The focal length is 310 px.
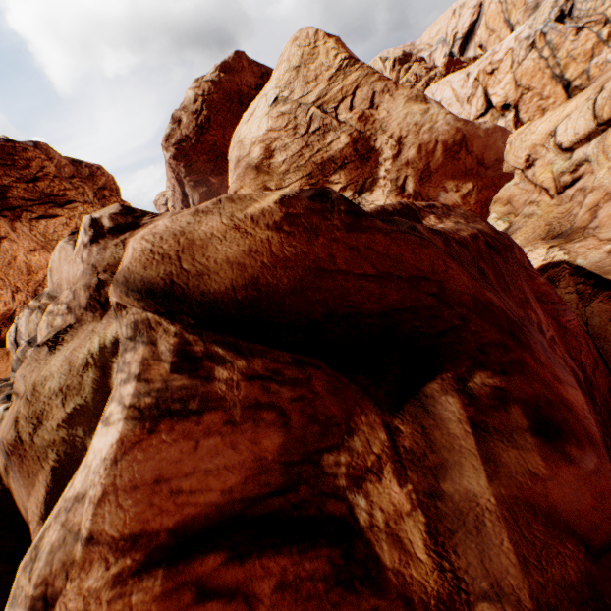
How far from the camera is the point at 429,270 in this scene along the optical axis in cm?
548

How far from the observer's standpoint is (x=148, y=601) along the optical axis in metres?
2.93

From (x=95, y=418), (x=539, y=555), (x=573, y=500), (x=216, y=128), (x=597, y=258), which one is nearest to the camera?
(x=539, y=555)

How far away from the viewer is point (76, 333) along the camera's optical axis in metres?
6.67

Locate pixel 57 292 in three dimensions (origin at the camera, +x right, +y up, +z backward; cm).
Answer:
(-743, 40, -941)

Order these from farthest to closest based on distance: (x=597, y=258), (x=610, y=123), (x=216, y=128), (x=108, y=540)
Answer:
(x=216, y=128) > (x=610, y=123) > (x=597, y=258) > (x=108, y=540)

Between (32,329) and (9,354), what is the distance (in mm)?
16165

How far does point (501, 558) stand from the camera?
349 cm

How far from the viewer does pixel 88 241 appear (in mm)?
8188

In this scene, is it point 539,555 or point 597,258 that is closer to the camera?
point 539,555

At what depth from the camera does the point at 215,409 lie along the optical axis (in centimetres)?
423

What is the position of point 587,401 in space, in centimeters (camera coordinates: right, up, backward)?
(649, -220, -722)

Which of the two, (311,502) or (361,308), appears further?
(361,308)

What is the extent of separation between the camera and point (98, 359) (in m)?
5.80

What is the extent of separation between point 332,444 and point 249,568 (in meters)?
1.65

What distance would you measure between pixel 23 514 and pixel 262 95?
131 ft

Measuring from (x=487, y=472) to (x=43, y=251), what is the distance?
29.3 m

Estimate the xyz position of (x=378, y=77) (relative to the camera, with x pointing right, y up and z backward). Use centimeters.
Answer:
(711, 2216, -3073)

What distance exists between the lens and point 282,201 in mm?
5219

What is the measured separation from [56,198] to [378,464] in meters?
30.9

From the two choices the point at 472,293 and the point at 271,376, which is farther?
the point at 472,293

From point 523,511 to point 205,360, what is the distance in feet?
14.6

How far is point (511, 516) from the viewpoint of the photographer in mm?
3689
